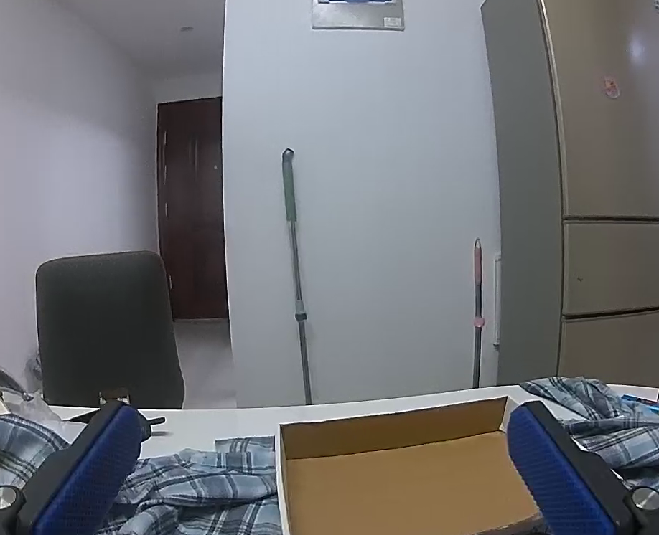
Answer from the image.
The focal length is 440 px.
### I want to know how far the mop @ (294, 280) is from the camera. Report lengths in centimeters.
147.8 cm

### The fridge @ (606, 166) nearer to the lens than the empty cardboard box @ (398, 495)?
No

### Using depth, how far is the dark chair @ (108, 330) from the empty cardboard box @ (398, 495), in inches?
35.4 in

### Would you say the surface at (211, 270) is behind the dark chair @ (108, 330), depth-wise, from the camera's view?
Yes

